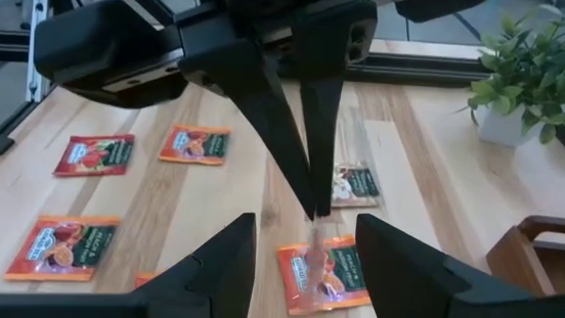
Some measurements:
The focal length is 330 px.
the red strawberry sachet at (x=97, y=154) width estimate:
7.6 cm
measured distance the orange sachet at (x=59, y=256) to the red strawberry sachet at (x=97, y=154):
13.6 cm
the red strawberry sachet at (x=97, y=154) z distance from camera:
38.6 cm
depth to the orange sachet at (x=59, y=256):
28.9 cm
